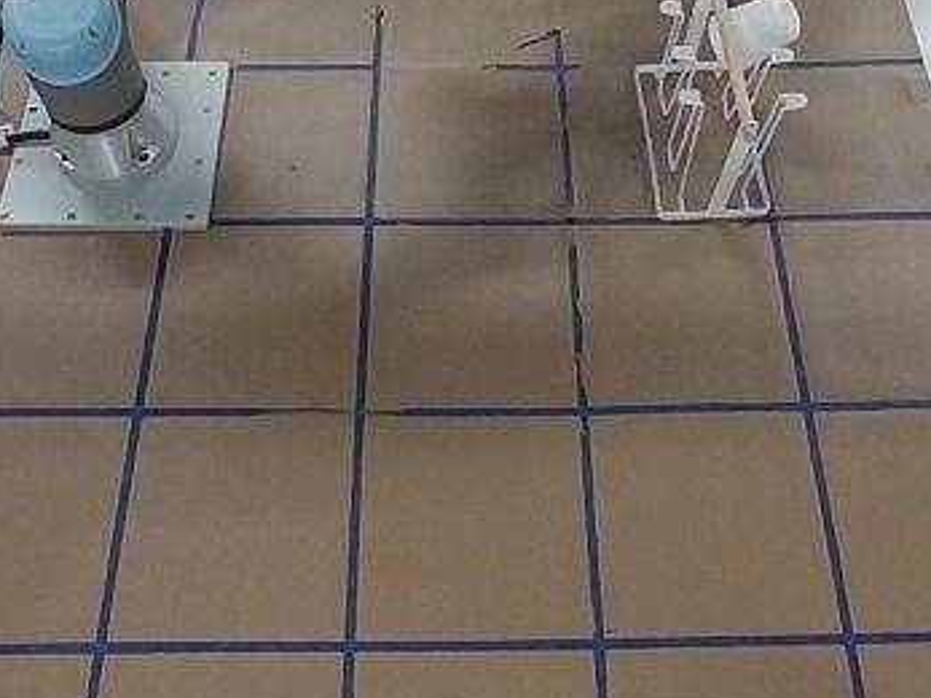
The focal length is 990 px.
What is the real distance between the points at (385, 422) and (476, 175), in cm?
33.7
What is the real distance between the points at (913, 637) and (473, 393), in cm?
48.8
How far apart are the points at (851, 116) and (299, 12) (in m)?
0.738
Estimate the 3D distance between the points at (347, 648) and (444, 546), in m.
0.133
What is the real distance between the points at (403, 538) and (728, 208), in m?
0.540
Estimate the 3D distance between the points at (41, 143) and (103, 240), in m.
0.154
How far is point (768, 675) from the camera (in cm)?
92.8
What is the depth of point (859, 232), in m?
1.164
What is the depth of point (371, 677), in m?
0.931
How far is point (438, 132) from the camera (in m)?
1.243
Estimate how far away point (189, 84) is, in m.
1.270
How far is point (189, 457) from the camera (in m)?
1.039
